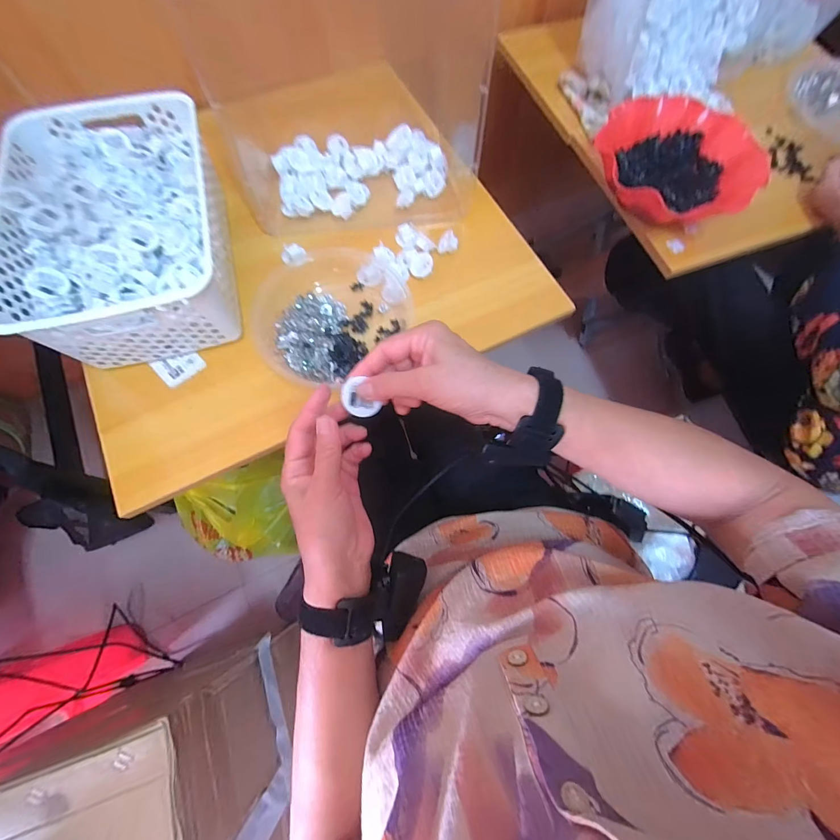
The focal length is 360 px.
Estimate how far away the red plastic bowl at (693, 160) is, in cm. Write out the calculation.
Opposite edges: (599, 158), (770, 158)
Real size ≈ 25.0 cm
Apparent size = 770 − 599 = 171 px
Distance = focal length × real size / apparent size = 360 × 25.0 / 171 = 52.6 cm
